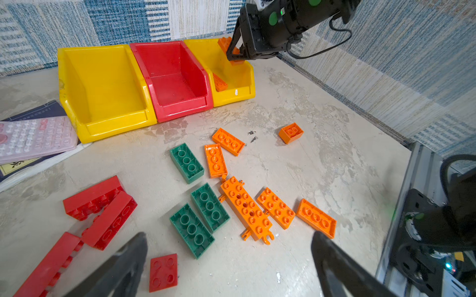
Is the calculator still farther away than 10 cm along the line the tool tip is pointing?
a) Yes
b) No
a
